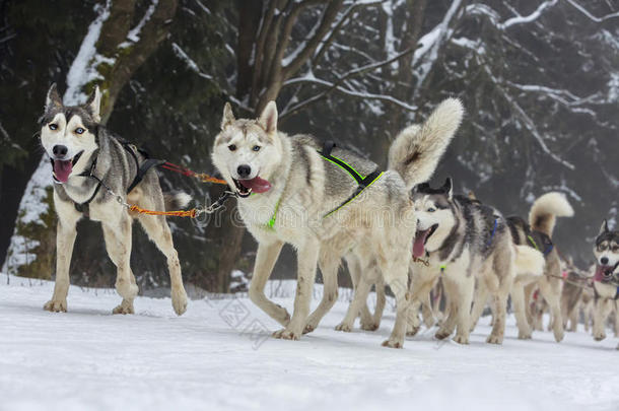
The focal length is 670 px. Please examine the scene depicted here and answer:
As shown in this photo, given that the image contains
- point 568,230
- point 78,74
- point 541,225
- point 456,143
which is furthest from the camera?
point 568,230

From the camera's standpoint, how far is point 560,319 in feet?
27.9

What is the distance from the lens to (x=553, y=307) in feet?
29.5

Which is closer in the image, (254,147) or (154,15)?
(254,147)

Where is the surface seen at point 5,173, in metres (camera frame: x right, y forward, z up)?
(-5.38, 11.87, 0.57)

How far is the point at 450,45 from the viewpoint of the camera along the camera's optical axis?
1723 cm

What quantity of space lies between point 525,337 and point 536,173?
13.2 meters

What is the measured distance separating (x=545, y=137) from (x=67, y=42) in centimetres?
1392

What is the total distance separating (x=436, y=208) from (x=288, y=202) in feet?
7.66

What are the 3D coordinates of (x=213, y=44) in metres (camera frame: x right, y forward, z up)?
(-1.56, 10.88, 2.62)

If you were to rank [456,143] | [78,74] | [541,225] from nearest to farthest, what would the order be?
1. [78,74]
2. [541,225]
3. [456,143]

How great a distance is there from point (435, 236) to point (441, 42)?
458 inches

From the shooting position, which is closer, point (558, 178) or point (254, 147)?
point (254, 147)

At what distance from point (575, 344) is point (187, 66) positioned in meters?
6.81

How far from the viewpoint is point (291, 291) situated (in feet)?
35.5

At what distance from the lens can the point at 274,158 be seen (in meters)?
4.13

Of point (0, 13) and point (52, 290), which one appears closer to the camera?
point (52, 290)

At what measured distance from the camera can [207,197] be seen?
11508mm

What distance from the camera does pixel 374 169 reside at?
15.9 feet

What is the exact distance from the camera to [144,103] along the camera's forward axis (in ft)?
36.2

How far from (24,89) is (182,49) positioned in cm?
251

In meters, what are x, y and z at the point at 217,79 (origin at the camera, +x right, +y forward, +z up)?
(-1.69, 12.34, 2.32)

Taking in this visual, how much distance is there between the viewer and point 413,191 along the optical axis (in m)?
6.35
